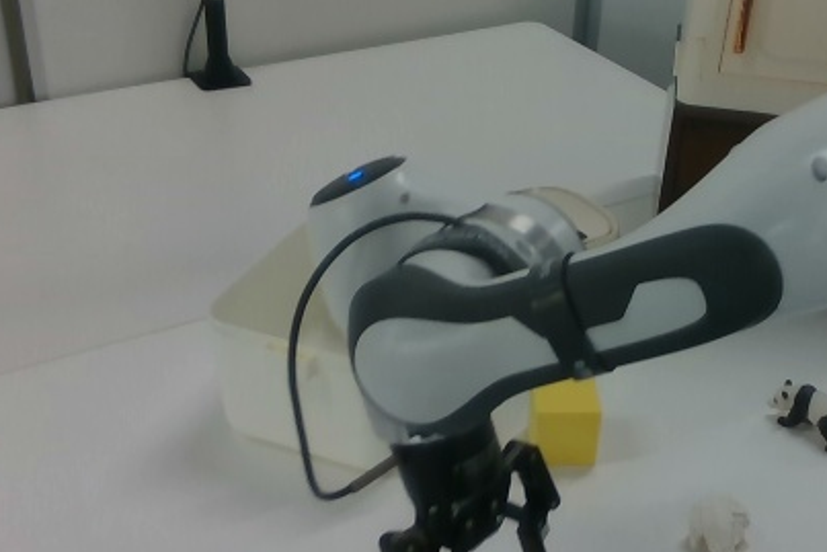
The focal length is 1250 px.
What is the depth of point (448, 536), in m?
0.880
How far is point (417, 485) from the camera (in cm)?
86.0
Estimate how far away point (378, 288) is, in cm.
68.7
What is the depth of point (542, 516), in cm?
94.3
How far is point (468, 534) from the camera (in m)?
0.882
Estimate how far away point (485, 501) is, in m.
0.898
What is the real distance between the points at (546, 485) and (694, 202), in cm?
37.1
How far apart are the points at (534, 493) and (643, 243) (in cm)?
37.8
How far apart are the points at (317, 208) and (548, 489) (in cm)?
29.4
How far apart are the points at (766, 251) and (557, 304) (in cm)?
11.0
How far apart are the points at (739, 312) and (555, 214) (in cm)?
18.7
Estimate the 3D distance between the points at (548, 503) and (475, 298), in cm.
32.0
